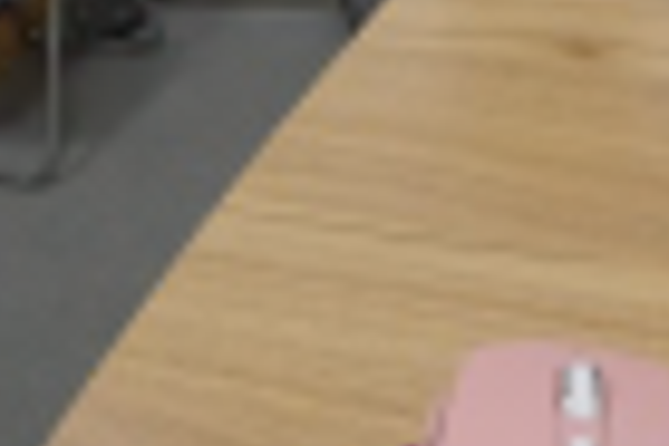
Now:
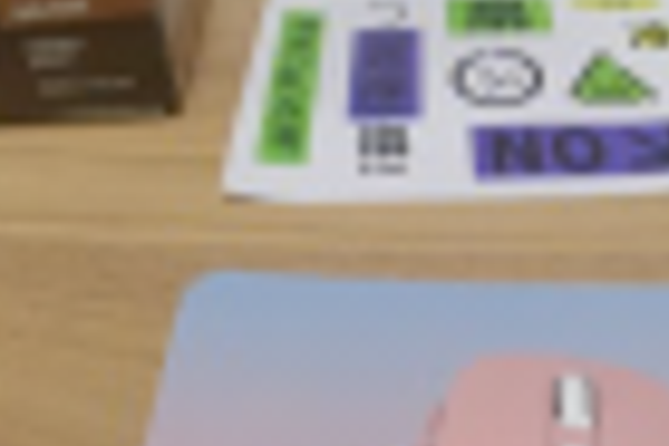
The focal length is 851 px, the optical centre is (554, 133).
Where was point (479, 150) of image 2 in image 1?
out of view
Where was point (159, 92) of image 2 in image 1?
out of view
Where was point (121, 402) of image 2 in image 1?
out of view
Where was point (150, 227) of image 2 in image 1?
out of view
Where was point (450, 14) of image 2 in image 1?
out of view
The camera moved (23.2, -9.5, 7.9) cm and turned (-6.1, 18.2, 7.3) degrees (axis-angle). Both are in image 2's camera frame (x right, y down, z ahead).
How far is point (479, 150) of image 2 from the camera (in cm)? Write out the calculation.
In image 1: out of view, so can't triangulate
Depth ≈ 32.7 cm
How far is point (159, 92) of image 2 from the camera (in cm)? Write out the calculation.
In image 1: out of view, so can't triangulate
Depth ≈ 31.2 cm
